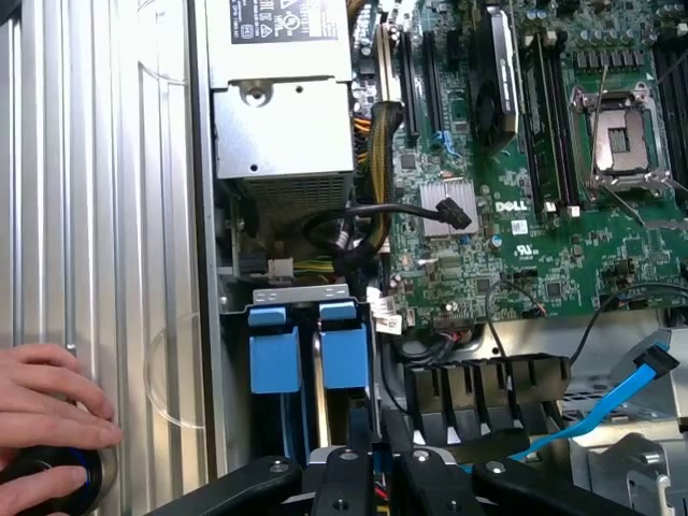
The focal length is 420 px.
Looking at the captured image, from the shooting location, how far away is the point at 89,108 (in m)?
0.371

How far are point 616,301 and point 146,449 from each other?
0.399m

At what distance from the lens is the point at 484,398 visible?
26.1cm

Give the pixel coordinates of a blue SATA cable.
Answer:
(603,403)

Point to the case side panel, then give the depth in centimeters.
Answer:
(117, 215), 36.3 centimeters

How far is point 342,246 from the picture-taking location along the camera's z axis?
345 mm

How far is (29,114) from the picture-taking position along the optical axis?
367 millimetres

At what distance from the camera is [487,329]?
35.7 centimetres

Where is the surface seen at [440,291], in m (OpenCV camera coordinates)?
(0.079, 0.023, 0.343)

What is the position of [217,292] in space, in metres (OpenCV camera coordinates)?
(-0.055, 0.013, 0.187)

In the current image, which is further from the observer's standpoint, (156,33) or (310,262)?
(156,33)

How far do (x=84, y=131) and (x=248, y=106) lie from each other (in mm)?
254

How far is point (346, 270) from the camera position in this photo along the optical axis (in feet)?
0.901

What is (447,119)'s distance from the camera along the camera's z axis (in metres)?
0.359

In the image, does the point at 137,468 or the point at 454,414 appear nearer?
the point at 454,414

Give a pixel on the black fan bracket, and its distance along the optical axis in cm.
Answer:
(489, 376), 26.3 cm

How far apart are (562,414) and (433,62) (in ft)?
0.952

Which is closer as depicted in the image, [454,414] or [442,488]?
[442,488]

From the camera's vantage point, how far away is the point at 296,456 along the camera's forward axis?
0.218m

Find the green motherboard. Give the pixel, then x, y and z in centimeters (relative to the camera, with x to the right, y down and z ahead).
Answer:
(517, 238), at (14.5, -2.1, 35.1)

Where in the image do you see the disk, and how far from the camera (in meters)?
(345, 348), 0.198 meters

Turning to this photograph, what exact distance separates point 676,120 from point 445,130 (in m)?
0.210
